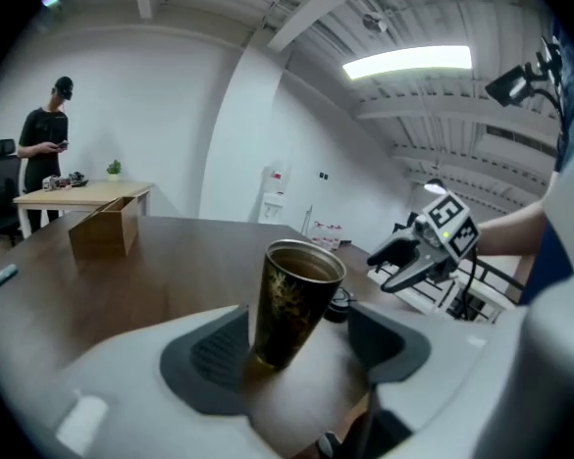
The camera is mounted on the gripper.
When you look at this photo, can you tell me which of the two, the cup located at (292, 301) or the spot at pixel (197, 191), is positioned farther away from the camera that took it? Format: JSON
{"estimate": "spot at pixel (197, 191)"}
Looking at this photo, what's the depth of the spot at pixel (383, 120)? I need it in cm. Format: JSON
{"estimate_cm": 219}
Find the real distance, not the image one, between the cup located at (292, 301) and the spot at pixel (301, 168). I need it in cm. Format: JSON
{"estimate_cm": 228}
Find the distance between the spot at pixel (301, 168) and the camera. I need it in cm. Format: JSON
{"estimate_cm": 215}
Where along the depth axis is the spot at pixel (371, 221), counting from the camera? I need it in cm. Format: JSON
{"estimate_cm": 363}
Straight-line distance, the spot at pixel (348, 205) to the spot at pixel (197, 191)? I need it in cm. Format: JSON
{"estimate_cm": 275}
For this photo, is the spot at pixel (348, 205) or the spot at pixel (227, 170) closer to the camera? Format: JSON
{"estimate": "spot at pixel (227, 170)"}
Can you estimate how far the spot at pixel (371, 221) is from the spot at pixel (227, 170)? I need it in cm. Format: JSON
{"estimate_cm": 364}
